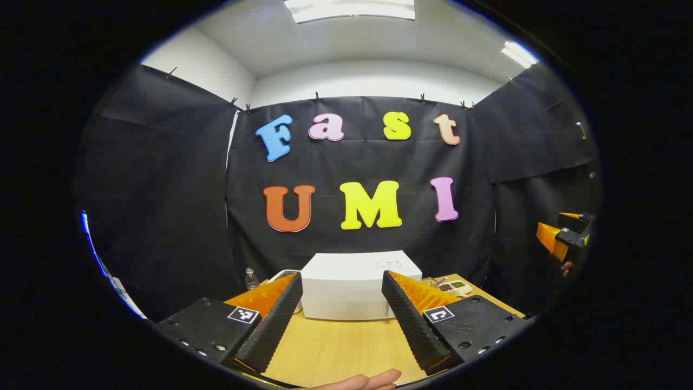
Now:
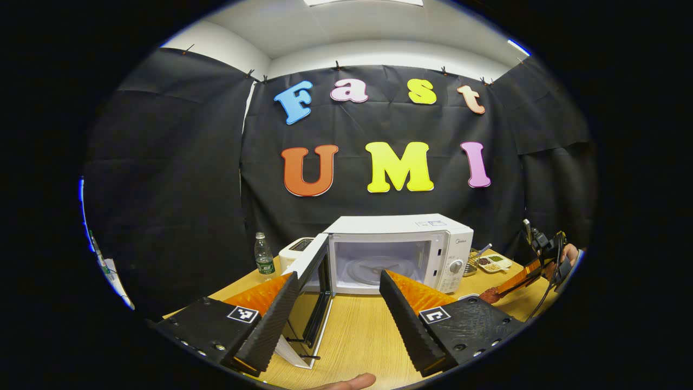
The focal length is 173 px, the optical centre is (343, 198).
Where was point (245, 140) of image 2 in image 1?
[229, 175]
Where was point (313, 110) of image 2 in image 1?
[292, 148]
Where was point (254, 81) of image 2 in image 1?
[237, 110]
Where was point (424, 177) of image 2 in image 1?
[393, 215]
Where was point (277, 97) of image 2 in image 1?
[259, 131]
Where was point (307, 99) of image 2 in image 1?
[287, 136]
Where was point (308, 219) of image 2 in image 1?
[290, 252]
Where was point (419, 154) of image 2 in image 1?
[389, 193]
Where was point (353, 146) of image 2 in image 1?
[328, 185]
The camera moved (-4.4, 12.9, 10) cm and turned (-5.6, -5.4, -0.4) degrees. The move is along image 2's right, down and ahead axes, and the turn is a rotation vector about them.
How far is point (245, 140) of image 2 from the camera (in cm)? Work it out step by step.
Same point in image 1: (229, 175)
Lens distortion: too large to triangulate
Depth by eye: about 86.6 cm
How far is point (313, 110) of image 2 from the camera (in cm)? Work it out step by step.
Same point in image 1: (292, 148)
Lens distortion: too large to triangulate
Depth by eye: about 85.9 cm
